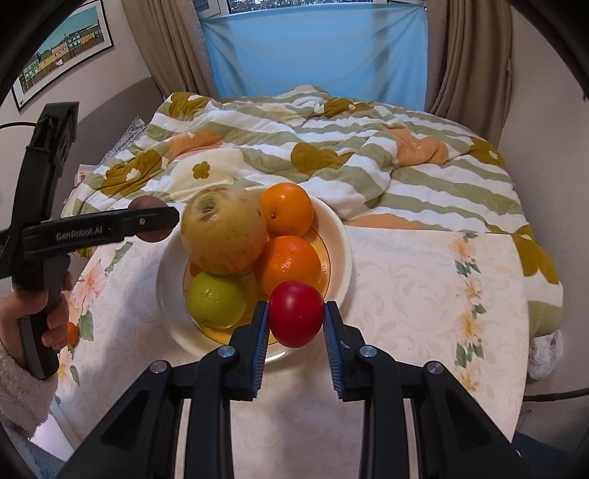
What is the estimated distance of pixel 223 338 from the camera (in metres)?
0.194

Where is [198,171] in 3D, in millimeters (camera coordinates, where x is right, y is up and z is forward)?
(-317, 264, 657)

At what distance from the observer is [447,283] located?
199 mm

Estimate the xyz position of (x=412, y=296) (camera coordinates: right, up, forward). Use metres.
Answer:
(0.116, -0.044, 0.200)

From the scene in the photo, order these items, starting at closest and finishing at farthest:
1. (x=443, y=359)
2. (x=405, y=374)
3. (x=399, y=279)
(x=405, y=374) < (x=443, y=359) < (x=399, y=279)

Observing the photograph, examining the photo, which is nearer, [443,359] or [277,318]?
[277,318]

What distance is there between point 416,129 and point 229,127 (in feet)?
2.429

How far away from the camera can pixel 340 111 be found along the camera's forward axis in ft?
2.738

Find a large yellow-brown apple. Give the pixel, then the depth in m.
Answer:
(223, 230), 0.147 m

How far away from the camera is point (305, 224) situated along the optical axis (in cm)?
22.3

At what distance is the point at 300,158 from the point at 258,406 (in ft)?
1.950

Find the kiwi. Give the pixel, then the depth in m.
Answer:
[147, 203], 0.164 m

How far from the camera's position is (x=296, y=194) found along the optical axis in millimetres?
216

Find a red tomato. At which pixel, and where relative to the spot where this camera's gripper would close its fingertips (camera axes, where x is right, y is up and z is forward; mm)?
(296,314), offset (0, 6, -20)

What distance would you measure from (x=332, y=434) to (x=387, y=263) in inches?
6.90

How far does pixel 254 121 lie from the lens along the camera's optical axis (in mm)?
756

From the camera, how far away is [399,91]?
3.168 feet

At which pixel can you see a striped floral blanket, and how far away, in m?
(331, 147), 0.682 m

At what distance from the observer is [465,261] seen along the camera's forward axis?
0.694ft

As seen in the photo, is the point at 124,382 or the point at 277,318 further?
the point at 124,382

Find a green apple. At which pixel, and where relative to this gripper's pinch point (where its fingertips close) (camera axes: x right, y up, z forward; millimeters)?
[216, 299], offset (-63, -1, 40)

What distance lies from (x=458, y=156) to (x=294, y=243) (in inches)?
30.40

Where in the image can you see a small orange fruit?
(73, 334)
